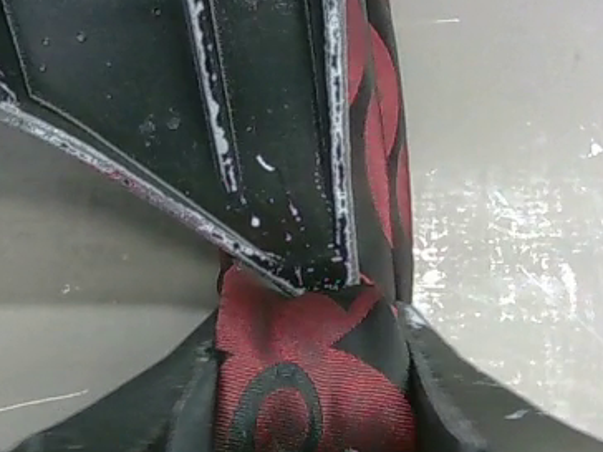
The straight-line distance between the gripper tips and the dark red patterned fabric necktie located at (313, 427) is 2 in.
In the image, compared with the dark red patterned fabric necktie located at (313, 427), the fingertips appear higher.
